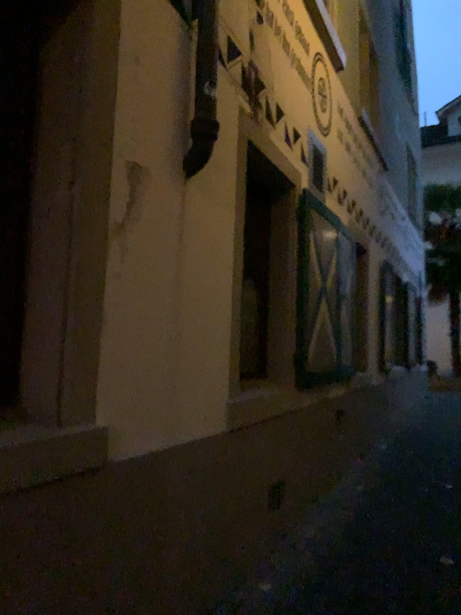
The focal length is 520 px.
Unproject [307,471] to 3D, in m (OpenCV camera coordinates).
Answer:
(0.61, 1.33, 4.03)

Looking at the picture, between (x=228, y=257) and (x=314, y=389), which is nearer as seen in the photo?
(x=228, y=257)

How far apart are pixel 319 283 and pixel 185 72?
7.48 feet

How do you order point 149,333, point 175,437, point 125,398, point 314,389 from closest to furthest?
point 125,398 → point 149,333 → point 175,437 → point 314,389

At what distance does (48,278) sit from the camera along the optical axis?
1.73 meters

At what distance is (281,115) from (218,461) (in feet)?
7.92

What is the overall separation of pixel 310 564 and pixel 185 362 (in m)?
1.62

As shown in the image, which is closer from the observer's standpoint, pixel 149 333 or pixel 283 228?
pixel 149 333

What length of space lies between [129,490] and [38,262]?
912 mm

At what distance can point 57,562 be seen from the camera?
160cm

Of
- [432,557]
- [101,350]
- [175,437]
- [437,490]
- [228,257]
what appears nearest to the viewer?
[101,350]

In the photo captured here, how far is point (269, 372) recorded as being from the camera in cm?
382

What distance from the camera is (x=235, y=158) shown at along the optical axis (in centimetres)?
288

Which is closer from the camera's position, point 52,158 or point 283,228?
point 52,158

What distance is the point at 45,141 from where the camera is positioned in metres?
1.81

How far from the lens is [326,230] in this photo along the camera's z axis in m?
4.39

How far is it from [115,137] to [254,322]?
2.28 m

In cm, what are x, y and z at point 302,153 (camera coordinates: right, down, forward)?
(58, -117, 409)

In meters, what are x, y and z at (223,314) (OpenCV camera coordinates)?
(-0.03, 0.07, 2.74)

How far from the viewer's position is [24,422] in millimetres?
1658

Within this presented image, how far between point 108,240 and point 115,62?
66cm

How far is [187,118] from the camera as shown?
2311mm

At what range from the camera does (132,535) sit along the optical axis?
1954 millimetres
